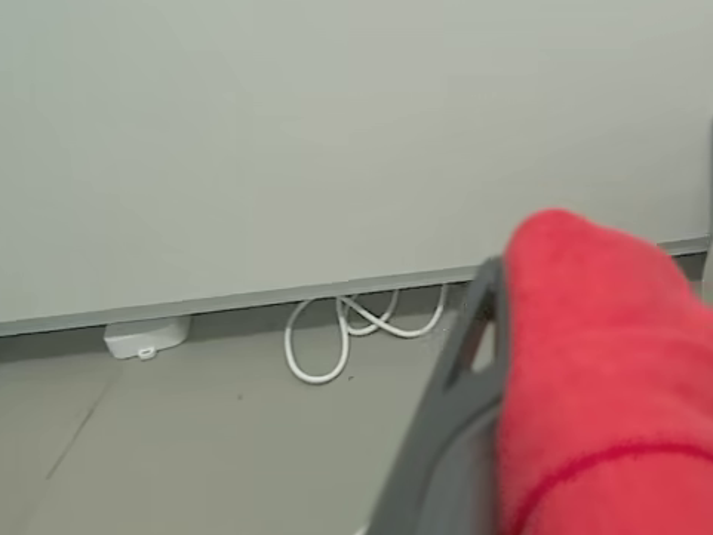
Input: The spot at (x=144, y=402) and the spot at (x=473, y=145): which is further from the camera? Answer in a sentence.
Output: That's the spot at (x=144, y=402).
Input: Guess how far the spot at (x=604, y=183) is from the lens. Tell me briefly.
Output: Maybe 72.7 cm.
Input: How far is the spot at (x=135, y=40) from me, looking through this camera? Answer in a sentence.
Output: I'd estimate 71.7 cm.
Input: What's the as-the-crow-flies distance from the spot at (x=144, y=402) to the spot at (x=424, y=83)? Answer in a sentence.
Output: It's about 49.8 cm.
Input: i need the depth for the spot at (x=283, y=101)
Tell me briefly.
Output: 72.9 cm or so.
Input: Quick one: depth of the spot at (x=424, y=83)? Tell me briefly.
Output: Maybe 69.1 cm.
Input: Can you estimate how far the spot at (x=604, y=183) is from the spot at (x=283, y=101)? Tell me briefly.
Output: About 33.2 cm apart.
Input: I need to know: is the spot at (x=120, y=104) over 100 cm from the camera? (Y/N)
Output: N
